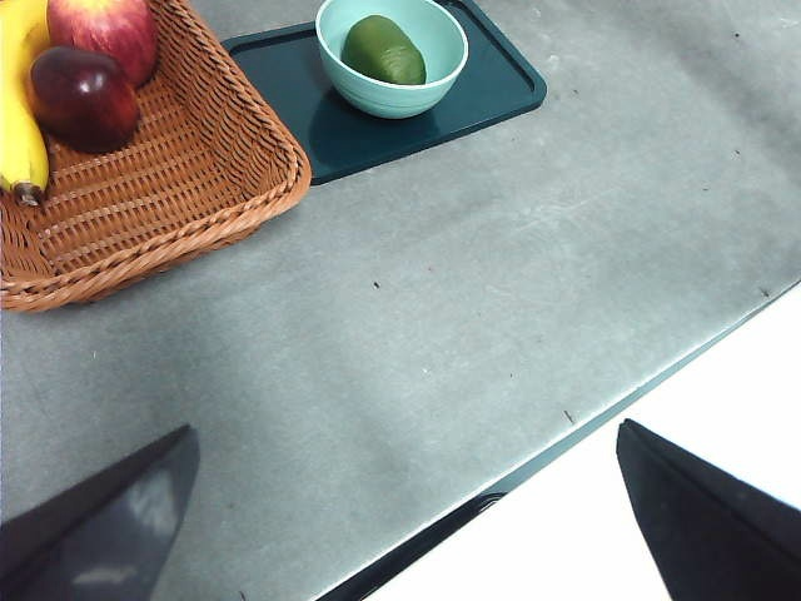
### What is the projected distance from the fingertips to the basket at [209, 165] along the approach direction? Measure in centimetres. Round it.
32

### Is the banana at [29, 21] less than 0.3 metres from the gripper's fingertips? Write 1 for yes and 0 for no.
0

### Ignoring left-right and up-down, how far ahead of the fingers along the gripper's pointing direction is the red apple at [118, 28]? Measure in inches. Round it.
12

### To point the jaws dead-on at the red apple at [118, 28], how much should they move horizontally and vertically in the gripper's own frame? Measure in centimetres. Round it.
left by 20, then up by 11

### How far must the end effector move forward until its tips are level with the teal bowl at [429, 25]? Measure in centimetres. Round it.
43

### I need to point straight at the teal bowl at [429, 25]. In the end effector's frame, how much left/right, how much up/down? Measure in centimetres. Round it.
right by 2, then up by 12

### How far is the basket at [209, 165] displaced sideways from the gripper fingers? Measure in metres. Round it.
left by 0.15

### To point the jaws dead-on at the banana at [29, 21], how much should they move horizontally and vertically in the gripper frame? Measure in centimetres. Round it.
left by 27, then up by 12

